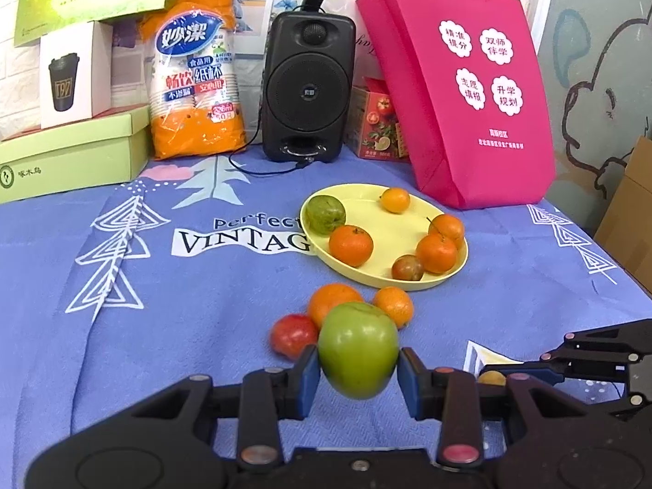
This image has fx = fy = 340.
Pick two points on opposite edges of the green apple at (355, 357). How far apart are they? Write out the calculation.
Physical span ≈ 4.2 cm
Edge pixels: (350, 398), (364, 303)
Span in pixels = √((364 − 350)² + (398 − 303)²) = 96 px
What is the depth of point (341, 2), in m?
0.456
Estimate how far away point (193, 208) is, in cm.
35.3
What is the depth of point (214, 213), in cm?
35.2
